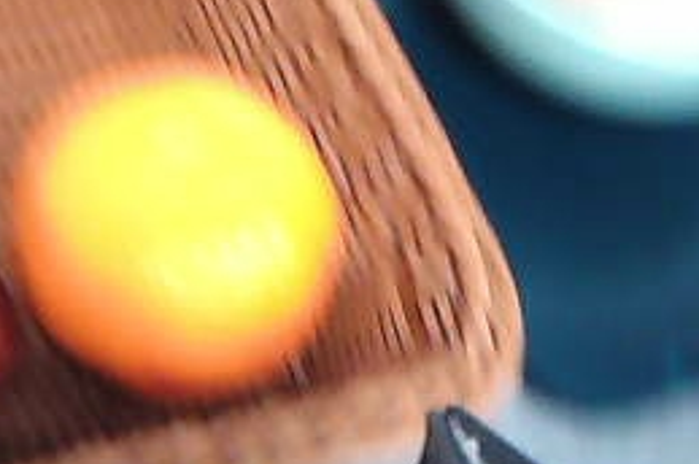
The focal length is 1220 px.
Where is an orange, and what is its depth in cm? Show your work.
Position in the image: (176, 209)
Opposite edges: (14, 232), (338, 232)
Size in pixels = 338 - 14 = 324 px
Real size ≈ 7.3 cm
Distance from the camera = focal length × real size / size in pixels = 1220 × 7.3 / 324 = 27.5 cm
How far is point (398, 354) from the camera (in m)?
0.283
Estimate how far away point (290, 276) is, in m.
0.265
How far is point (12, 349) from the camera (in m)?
0.270
